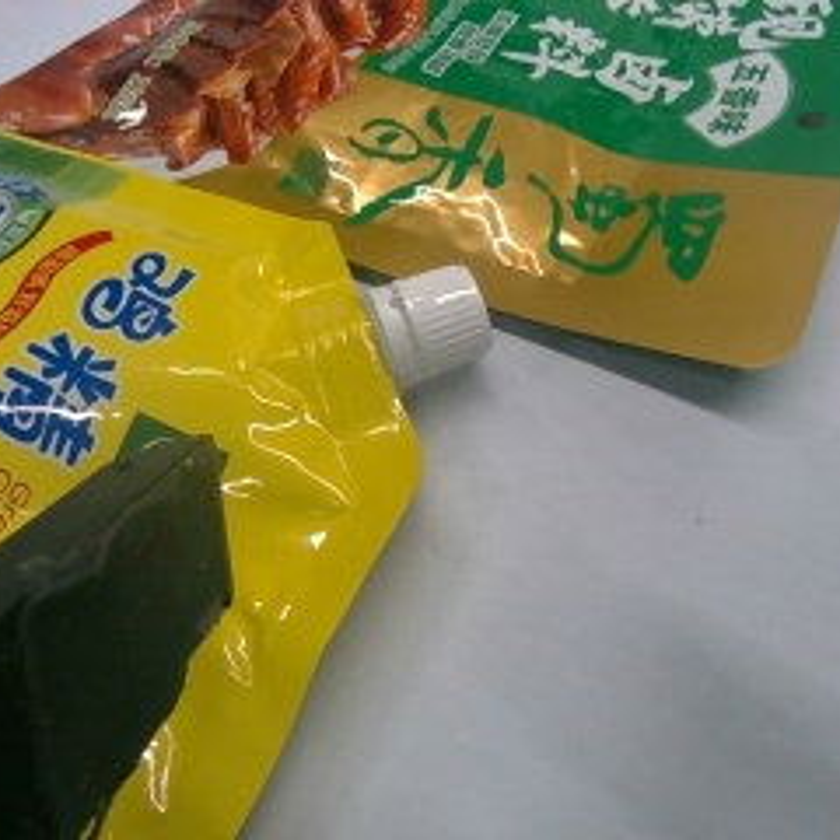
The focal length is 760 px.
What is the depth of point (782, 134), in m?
0.188
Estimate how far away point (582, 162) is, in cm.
18.9
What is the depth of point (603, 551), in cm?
14.4
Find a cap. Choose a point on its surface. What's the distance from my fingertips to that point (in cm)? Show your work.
Where the fingertips would meet: pixel (576, 463), depth ~ 11.2 cm
Cap: pixel (428, 306), depth ~ 15.2 cm
Ahead = object depth - fingertip depth = 15.2 - 11.2 = 4.0 cm
Right of the fingertips ~ -2.6 cm
Down from the fingertips ~ -2.9 cm
Distance = sqrt(ahead**2 + right**2 + down**2) = sqrt(4.0**2 + (-2.6)**2 + (-2.9)**2) = 5.6 cm
